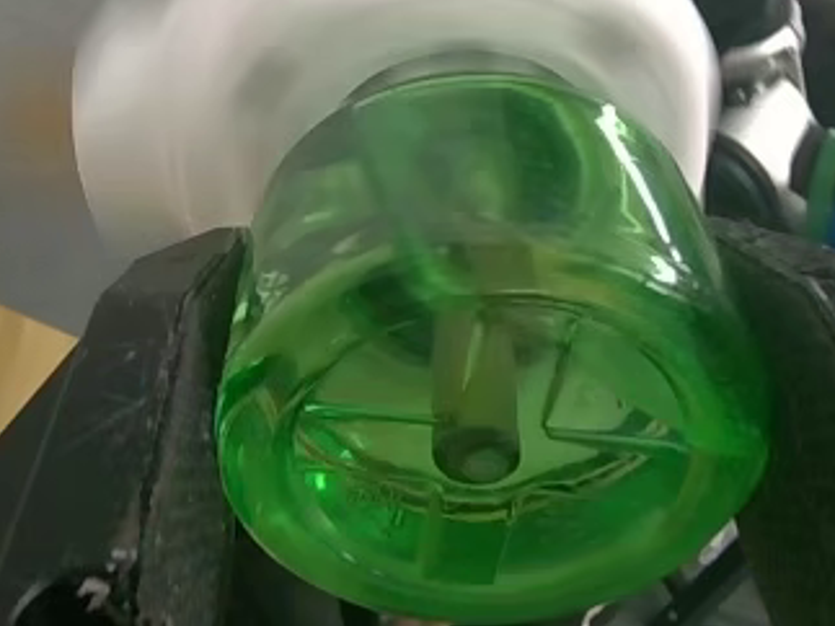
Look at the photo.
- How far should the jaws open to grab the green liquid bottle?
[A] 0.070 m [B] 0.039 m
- [B]
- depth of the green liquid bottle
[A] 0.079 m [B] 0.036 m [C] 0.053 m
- [A]
